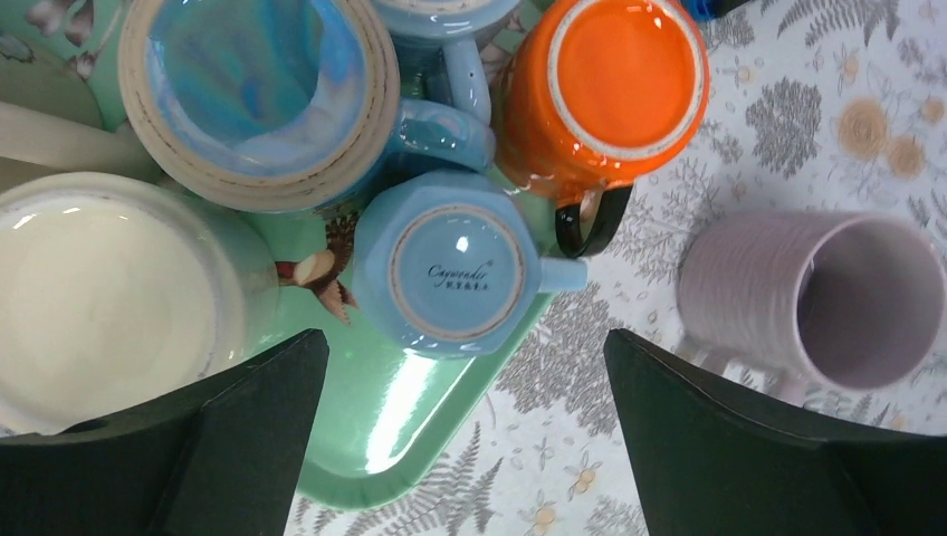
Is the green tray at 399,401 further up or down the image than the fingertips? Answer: Down
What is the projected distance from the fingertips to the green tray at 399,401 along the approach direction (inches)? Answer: Approximately 1.6 inches
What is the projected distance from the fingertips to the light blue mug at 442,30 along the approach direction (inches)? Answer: Approximately 4.3 inches
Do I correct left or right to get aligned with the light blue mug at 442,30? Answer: Left
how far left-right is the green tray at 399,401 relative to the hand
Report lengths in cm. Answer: Left by 4.2 centimetres
